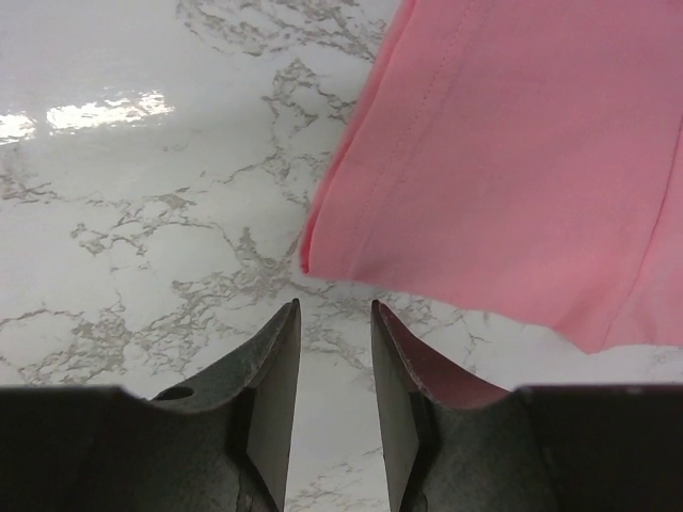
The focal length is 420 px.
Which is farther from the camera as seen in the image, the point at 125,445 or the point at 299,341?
the point at 299,341

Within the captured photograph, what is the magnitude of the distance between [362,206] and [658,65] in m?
0.126

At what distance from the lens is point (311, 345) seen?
7.52 inches

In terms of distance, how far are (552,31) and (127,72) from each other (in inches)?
5.46

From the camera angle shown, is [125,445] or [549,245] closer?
[125,445]

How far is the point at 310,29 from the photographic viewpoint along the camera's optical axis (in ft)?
0.410

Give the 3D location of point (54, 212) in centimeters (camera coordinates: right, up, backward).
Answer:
(-9.3, 1.4, -13.5)

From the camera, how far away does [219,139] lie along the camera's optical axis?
135mm

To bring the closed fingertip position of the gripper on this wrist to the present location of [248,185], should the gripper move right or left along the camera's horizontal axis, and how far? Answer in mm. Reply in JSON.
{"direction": "left", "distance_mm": 30}

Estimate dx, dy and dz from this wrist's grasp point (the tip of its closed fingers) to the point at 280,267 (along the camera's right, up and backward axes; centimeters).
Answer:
(-2.2, 1.7, -1.7)

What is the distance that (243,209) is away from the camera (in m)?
0.150

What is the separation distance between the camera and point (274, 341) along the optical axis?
4.17 inches

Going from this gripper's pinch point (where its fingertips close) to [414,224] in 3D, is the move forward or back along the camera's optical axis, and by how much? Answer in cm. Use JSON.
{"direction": "forward", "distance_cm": 2.1}

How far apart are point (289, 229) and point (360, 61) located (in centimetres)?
6.4

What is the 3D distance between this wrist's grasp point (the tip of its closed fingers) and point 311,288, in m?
0.028

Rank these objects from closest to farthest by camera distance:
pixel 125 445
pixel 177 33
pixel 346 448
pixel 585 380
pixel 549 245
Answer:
pixel 125 445, pixel 177 33, pixel 549 245, pixel 346 448, pixel 585 380

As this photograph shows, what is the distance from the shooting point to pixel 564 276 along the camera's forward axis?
0.206 m

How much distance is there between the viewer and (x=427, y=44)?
13.5 cm

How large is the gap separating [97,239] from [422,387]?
123 millimetres

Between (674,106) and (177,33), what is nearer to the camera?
(177,33)

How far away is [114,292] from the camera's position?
0.509ft

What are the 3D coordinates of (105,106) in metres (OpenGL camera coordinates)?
(-0.070, 0.045, -0.123)

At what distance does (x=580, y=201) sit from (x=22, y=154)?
0.691ft

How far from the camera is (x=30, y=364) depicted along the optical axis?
0.162 meters

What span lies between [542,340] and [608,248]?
60 mm

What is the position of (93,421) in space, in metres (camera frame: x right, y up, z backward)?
(-0.020, -0.013, -0.033)

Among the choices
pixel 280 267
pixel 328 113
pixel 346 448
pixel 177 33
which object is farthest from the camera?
pixel 346 448
